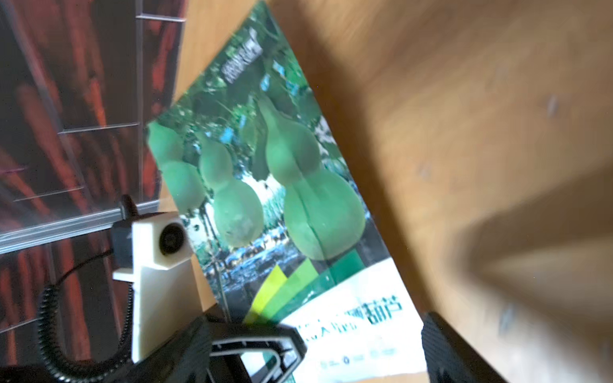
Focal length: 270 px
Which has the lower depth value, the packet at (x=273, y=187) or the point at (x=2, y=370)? The packet at (x=273, y=187).
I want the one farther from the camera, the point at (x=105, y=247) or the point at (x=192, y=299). The point at (x=105, y=247) is the farther one.
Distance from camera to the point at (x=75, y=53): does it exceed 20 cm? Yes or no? yes
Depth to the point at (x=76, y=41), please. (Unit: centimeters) The point at (x=76, y=41) sits about 31.4 cm away.
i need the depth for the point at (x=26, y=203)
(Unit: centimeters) It's roughly 58.6 cm from the lens.
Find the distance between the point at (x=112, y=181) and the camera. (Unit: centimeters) That's 64.8 cm.
